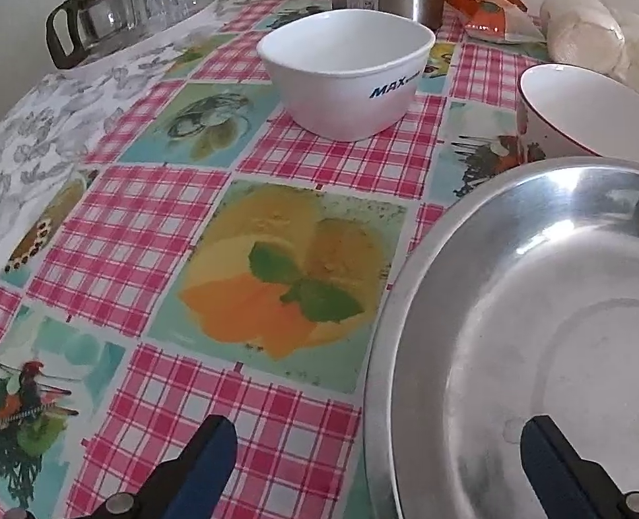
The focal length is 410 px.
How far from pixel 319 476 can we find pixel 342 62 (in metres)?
0.29

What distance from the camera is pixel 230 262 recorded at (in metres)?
0.22

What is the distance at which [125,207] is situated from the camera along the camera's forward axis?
0.867 ft

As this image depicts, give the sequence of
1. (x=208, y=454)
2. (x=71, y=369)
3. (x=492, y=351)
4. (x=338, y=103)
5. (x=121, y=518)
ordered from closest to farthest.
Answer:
(x=121, y=518)
(x=208, y=454)
(x=492, y=351)
(x=71, y=369)
(x=338, y=103)

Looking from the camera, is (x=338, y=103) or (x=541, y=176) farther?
(x=338, y=103)

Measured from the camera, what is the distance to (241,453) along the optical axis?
15.8 cm

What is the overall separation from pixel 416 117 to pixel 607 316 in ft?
0.65

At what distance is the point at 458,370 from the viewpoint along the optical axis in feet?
0.45

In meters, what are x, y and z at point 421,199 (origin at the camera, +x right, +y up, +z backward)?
(0.059, 0.036, -0.231)

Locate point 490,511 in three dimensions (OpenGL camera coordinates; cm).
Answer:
(5.5, -8.3, -10.6)

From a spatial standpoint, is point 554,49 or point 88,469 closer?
point 88,469

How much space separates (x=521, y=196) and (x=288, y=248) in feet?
0.40

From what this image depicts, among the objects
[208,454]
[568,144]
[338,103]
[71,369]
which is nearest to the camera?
[208,454]

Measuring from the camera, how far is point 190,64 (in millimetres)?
389

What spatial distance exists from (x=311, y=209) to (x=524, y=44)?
0.33 metres

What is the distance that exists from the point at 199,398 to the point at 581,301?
0.582 ft

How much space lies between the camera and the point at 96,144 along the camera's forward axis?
1.070 ft

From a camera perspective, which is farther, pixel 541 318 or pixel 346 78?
pixel 346 78

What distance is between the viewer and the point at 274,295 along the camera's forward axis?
0.20m

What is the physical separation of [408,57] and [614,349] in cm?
19.6

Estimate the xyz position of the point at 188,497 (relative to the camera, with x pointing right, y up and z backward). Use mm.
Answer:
(-31, -52, -76)

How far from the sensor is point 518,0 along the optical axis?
379 mm

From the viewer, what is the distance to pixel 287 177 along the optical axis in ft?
0.84
